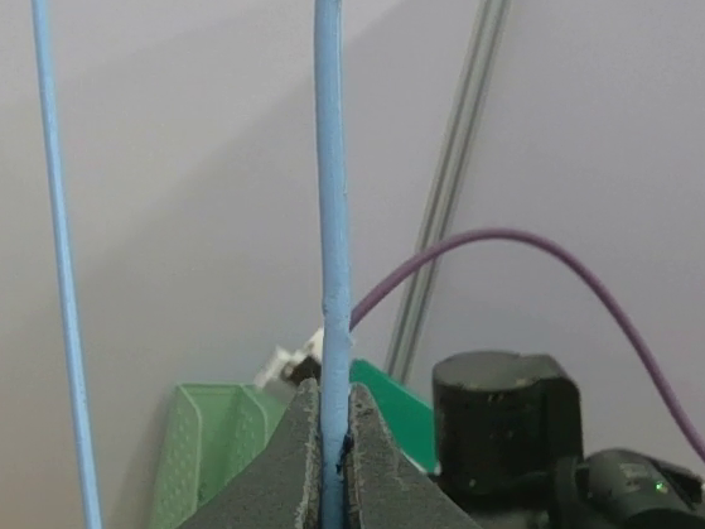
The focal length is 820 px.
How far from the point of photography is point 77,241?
836 millimetres

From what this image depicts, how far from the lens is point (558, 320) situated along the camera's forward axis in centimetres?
104.6

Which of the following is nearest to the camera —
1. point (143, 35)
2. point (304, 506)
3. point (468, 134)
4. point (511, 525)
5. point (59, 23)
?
point (304, 506)

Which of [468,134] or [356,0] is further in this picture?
[468,134]

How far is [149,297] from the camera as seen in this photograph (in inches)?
35.86

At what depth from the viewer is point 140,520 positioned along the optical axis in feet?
3.259

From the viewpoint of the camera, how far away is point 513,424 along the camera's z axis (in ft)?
1.268

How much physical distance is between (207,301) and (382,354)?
13.04 inches

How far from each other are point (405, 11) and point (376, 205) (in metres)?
0.249

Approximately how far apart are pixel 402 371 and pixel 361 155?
34.2 cm

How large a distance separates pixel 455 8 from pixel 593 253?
1.226 ft

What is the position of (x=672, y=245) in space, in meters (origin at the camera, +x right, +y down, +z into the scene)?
(0.366, -0.021, 0.944)

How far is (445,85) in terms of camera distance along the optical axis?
113.3 centimetres

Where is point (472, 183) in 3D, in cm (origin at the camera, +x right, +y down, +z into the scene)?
(16.7, -11.2, 115.6)

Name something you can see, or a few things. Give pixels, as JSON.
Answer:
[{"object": "blue hanger", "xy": [334, 215]}]

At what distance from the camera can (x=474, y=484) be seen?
389 mm

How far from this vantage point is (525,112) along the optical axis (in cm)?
110.1

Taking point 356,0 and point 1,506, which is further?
point 356,0
